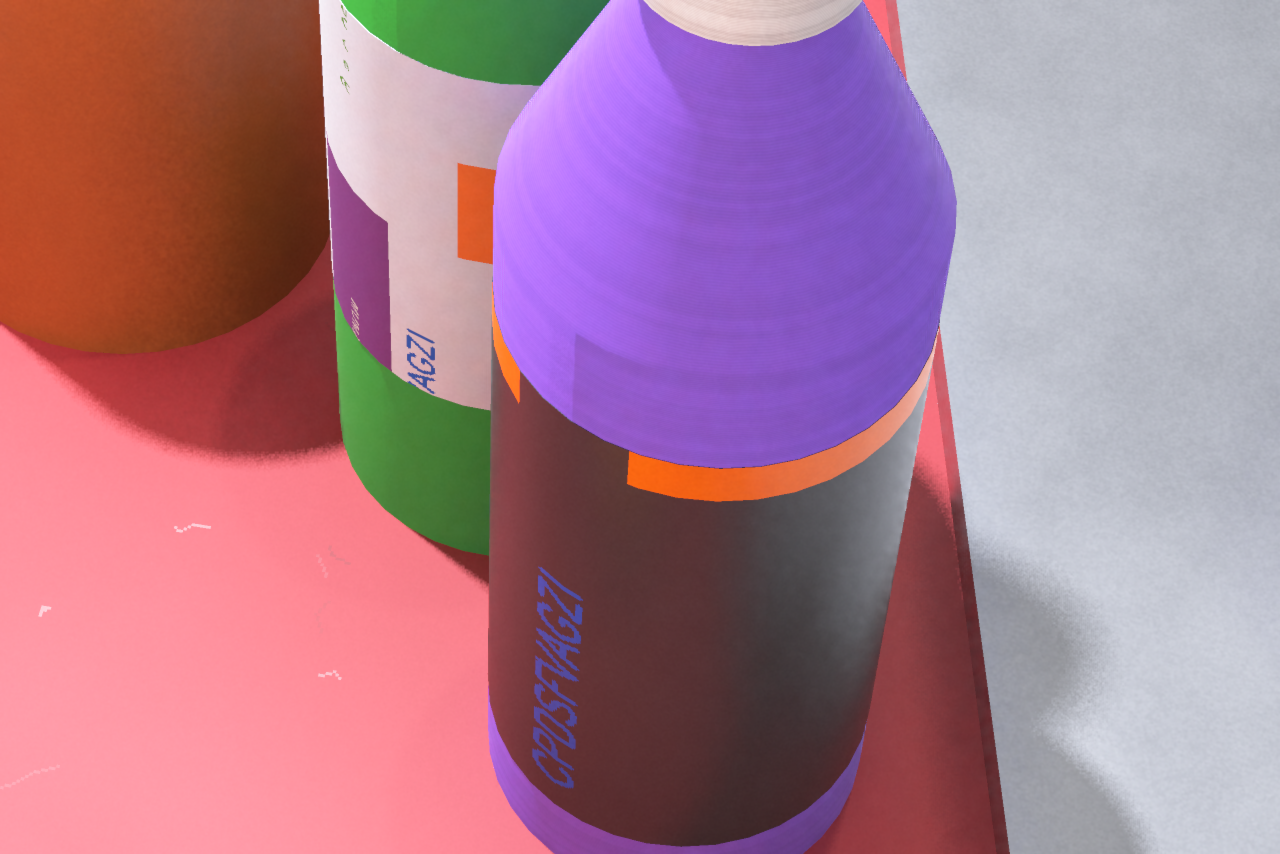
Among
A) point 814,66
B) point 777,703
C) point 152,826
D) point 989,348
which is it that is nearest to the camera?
point 814,66

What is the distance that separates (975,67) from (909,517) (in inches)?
3.70

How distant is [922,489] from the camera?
1.875ft

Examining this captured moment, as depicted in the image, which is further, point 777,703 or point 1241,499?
point 1241,499

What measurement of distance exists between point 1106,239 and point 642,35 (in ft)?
0.673

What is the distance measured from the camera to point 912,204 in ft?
1.385

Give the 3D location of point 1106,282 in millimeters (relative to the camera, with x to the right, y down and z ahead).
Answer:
(80, -25, 586)

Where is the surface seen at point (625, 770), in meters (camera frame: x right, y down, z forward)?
(-0.002, 0.050, 0.497)

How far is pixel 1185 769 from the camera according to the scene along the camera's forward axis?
1.733 ft

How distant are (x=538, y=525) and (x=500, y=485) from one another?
1.2 cm

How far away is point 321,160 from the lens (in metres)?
0.580

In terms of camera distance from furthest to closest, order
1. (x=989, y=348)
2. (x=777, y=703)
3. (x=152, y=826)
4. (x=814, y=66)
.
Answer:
1. (x=989, y=348)
2. (x=152, y=826)
3. (x=777, y=703)
4. (x=814, y=66)

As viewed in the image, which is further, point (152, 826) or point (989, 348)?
point (989, 348)

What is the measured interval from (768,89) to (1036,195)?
0.671 ft

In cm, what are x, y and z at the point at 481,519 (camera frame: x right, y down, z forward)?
(-2.6, 1.5, 55.2)

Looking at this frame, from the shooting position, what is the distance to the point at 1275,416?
0.570 metres

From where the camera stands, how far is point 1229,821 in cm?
52.3

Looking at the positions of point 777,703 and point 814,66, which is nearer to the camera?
point 814,66

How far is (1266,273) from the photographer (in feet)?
1.932

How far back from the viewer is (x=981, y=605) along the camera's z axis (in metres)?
0.545

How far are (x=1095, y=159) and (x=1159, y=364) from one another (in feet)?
0.152

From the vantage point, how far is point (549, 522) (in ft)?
1.507

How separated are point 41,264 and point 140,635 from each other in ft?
0.215
